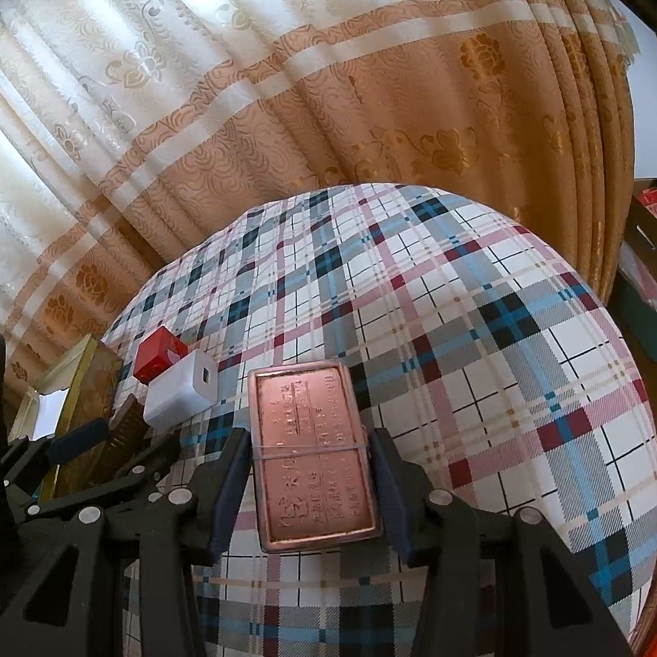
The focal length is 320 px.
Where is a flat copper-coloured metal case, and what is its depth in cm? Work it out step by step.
Position in the image: (312, 453)
Edges: (254, 464), (366, 447)
Apparent size = √((366 − 254)² + (464 − 447)²) = 113 px
Actual size ≈ 4.0 cm
Distance = focal length × actual size / apparent size = 320 × 4.0 / 113 = 11.3 cm
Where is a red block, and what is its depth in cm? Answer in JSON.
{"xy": [158, 355], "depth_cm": 21.2}
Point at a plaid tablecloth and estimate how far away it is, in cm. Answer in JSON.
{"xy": [484, 360], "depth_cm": 11.3}
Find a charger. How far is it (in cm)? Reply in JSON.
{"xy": [181, 391], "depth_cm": 18.2}
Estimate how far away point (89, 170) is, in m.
0.336
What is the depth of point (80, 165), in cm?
32.7
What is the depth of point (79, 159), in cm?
31.7
